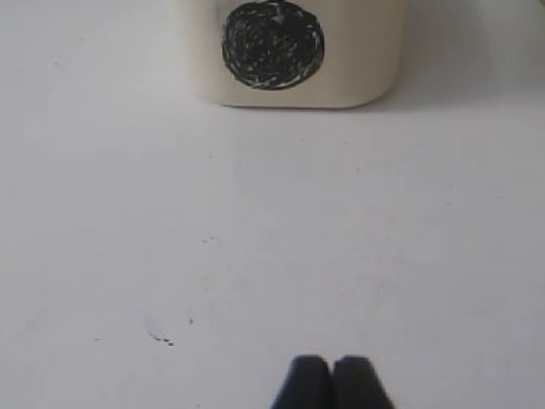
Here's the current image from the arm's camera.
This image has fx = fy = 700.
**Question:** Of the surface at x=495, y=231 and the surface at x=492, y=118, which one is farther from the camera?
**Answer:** surface at x=492, y=118

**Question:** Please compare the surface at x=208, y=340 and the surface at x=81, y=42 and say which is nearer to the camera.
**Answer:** surface at x=208, y=340

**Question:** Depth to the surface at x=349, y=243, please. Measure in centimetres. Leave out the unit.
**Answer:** 38

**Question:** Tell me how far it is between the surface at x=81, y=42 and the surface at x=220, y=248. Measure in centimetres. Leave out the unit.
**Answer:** 30

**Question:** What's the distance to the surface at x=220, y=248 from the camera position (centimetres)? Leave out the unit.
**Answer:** 38

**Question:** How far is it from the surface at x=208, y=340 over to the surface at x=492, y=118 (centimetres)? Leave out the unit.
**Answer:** 26

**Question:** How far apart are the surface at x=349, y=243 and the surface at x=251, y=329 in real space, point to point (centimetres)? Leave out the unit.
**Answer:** 8

